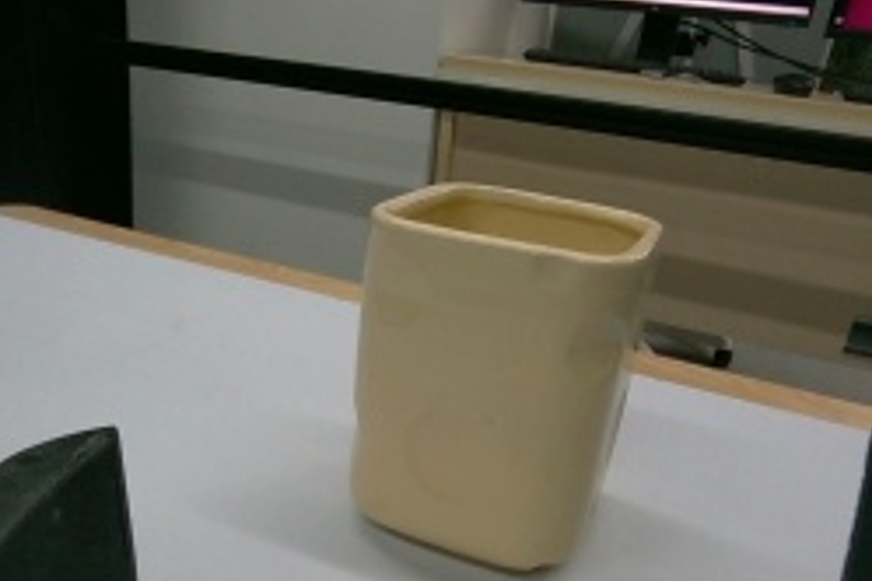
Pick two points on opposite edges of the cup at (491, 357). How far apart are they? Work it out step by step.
Physical size ≈ 13.0 cm
Edge pixels: (455, 552), (523, 191)
Size in the image = √((523 − 455)² + (552 − 191)²) = 367 px
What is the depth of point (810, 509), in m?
0.307
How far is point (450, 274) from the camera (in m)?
0.211
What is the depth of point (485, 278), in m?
0.207
